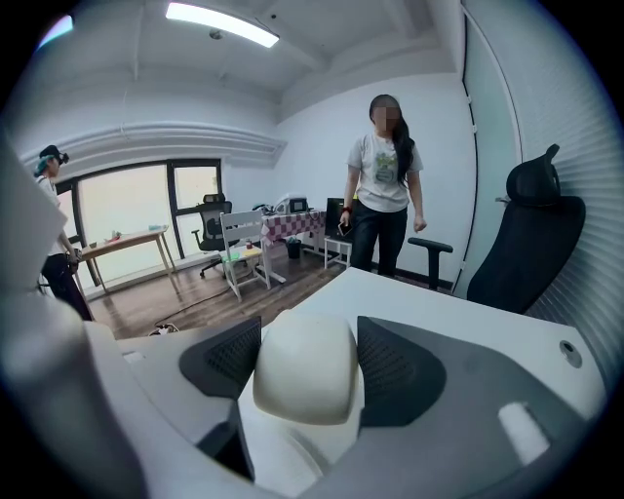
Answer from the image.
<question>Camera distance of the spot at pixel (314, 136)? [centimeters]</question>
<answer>About 205.0 centimeters from the camera.</answer>
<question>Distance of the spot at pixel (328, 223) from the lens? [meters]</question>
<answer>I'd estimate 1.810 meters.</answer>
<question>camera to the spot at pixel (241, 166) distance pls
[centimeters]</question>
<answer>243.8 centimeters or so.</answer>
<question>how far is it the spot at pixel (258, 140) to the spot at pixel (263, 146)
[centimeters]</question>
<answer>Just about 41.1 centimeters.</answer>
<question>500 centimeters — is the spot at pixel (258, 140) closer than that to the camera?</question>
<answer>Yes</answer>
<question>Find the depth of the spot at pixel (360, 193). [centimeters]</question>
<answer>The spot at pixel (360, 193) sits about 96.5 centimeters away.</answer>
